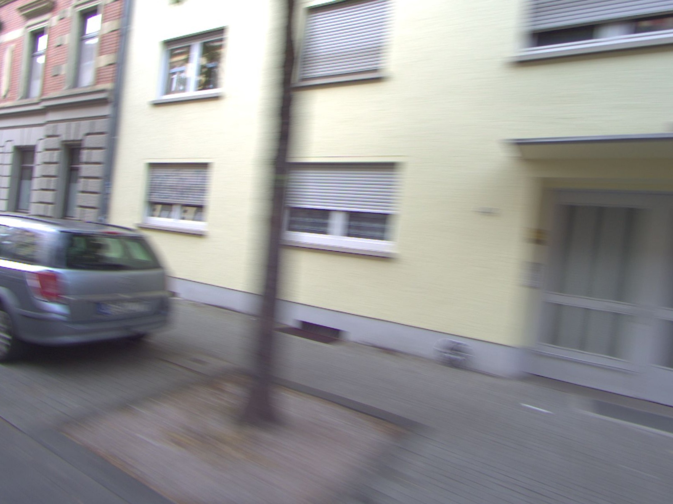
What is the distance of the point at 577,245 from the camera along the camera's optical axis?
18.9ft

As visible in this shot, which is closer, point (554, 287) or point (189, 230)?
point (554, 287)

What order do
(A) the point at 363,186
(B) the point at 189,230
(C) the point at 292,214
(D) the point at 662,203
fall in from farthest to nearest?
(B) the point at 189,230 → (A) the point at 363,186 → (D) the point at 662,203 → (C) the point at 292,214

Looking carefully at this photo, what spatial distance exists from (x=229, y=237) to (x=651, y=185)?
6860 millimetres

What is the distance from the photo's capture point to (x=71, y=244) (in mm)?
4107

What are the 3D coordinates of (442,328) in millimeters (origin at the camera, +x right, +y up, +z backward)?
(1568, -1086, -6140)

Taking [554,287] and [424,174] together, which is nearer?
[554,287]

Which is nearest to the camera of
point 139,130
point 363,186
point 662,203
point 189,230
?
point 662,203

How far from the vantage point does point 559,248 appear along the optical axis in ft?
19.3

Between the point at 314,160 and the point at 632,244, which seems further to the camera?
the point at 314,160

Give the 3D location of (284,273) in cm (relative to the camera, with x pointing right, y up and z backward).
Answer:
(-40, -16, -322)

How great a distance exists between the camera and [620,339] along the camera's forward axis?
5.46 meters

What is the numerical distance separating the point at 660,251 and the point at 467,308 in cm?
242

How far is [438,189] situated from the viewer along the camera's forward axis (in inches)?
247

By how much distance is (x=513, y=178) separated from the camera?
580 centimetres

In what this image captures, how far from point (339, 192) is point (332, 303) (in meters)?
1.88

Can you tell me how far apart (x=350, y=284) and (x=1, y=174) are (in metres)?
13.4

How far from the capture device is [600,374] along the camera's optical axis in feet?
18.1

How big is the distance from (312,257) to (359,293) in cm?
110

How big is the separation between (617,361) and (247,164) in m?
6.83

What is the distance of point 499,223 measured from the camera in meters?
5.85

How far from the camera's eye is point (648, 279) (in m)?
5.36

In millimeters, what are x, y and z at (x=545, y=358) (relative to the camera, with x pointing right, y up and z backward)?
(2915, -1442, -5817)
